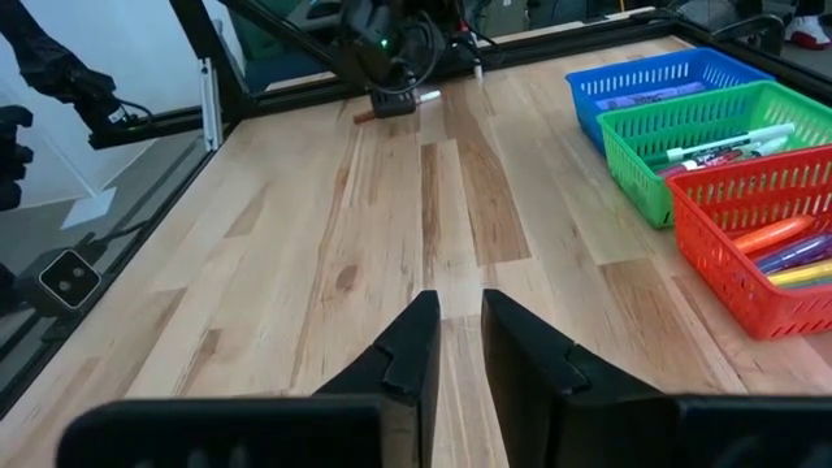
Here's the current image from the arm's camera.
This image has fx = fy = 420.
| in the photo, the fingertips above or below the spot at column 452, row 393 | Above. |
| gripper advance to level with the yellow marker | 14.1 centimeters. |
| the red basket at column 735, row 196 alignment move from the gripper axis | 20.7 centimeters right / 2.2 centimeters down. |
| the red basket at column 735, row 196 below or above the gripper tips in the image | Above. |
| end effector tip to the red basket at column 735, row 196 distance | 28.2 centimeters. |
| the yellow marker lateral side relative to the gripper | Right. |
